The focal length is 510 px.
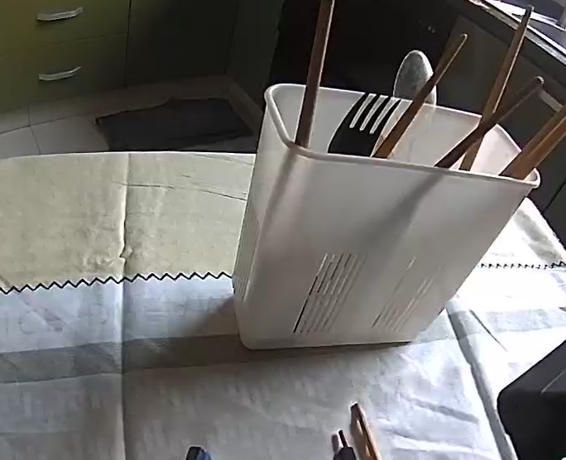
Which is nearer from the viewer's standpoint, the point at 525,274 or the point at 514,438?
the point at 514,438

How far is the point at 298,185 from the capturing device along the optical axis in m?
0.223

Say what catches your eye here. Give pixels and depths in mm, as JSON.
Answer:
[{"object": "black fork", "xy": [362, 125], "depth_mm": 277}, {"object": "white bin", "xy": [357, 261], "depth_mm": 270}]

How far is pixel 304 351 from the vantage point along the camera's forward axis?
0.329 metres

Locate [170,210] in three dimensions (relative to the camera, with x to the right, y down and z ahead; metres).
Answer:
(-0.088, -0.017, 0.400)

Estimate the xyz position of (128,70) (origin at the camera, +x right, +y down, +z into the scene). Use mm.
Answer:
(-537, -590, 1715)

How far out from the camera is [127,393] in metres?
0.278

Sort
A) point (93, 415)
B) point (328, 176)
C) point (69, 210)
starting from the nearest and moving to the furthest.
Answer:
point (328, 176) → point (93, 415) → point (69, 210)

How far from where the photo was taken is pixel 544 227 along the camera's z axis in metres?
0.519

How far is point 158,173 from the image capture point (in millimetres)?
432

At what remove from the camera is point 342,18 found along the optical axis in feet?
4.328

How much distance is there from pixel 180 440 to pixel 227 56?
1.822m

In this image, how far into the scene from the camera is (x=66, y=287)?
32.4cm

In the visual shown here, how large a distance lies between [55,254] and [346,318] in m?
0.210

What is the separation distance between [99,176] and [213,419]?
0.238 m

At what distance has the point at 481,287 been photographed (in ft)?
1.370

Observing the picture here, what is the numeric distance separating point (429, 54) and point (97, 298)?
3.371ft

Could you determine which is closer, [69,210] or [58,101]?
[69,210]
